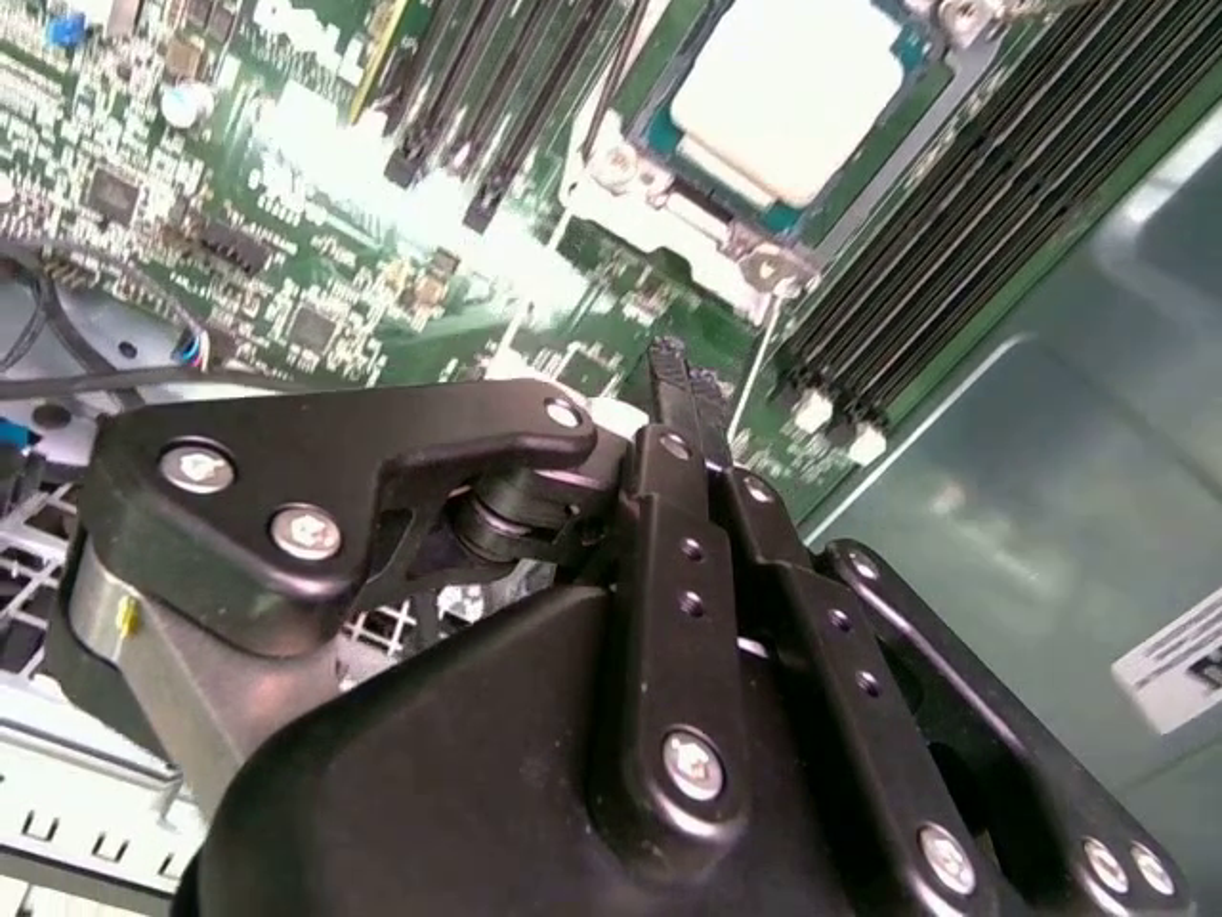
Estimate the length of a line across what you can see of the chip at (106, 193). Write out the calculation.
True size ≈ 1.1 cm
Opposite edges: (90, 188), (135, 203)
Apparent size = √((135 − 90)² + (203 − 188)²) = 47 px
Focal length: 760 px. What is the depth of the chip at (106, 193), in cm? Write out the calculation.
Depth = focal length × true size / apparent size = 760 × 1.1 / 47 = 17.8 cm
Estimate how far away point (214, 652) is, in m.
0.068
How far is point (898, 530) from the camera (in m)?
0.214
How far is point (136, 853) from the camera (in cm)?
21.6
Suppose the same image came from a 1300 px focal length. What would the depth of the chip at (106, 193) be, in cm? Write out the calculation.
Depth = focal length × true size / apparent size = 1300 × 1.1 / 47 = 30.4 cm
